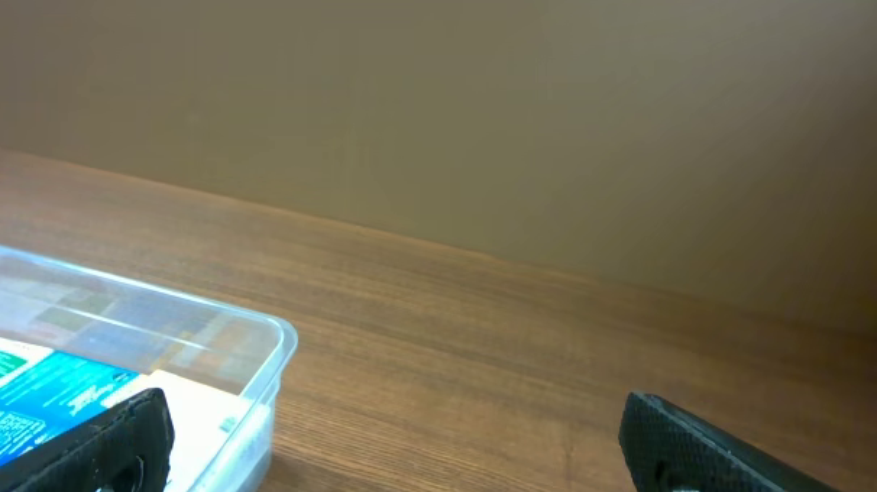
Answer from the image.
* **sideways offset of the container at (142,327) from fingertips:** left by 170 mm
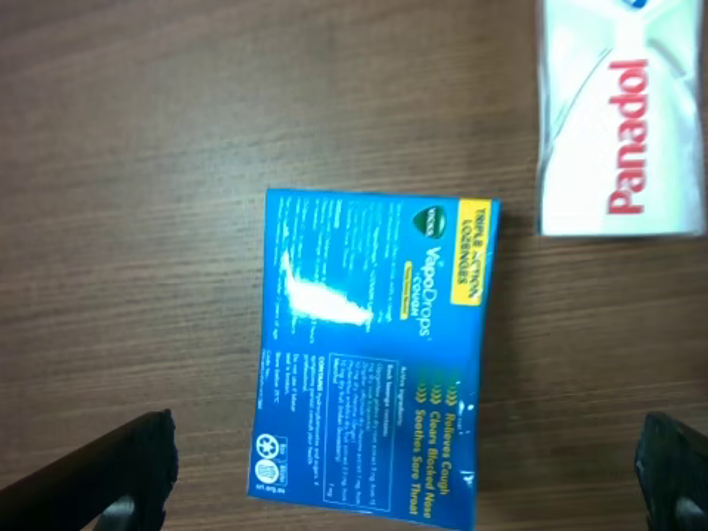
* **sideways offset of the blue box at (381,258) from fingertips:** left by 8 mm
